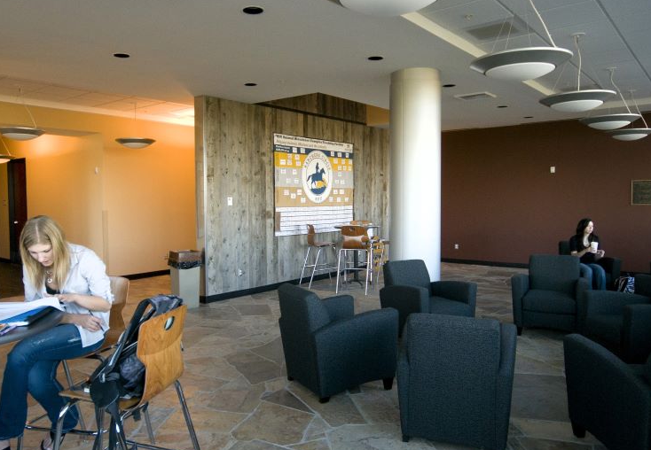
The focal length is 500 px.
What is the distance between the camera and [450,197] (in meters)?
12.0

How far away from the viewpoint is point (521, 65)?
4094 millimetres

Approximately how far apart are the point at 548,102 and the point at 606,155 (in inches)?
219

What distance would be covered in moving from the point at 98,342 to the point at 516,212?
1012cm

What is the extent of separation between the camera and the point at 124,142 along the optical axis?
27.3ft

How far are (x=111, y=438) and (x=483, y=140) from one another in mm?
10740

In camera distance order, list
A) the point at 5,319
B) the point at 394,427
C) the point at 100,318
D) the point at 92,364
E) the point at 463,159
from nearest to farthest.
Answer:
the point at 5,319 → the point at 100,318 → the point at 394,427 → the point at 92,364 → the point at 463,159

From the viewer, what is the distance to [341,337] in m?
3.60

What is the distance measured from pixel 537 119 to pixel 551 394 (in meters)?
7.79

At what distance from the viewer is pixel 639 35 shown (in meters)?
5.44

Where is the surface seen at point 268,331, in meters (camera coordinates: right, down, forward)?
(-0.67, 1.21, 5.74)

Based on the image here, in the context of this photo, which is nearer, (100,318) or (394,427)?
(100,318)

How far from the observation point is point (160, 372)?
86.8 inches

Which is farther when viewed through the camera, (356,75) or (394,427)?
(356,75)

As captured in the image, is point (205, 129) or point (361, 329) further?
point (205, 129)

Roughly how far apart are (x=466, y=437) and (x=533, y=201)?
9027mm

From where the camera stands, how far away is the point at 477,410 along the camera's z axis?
293 centimetres

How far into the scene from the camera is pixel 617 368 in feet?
8.94

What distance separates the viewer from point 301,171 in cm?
896

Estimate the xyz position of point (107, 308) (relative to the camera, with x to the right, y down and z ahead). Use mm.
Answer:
(-1170, 445, 2640)

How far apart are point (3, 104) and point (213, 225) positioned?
3921 mm

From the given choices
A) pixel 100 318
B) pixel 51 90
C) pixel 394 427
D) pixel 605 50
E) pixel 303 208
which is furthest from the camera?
pixel 303 208

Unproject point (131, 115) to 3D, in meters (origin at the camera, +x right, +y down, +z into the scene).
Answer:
(-3.69, -2.09, 9.25)
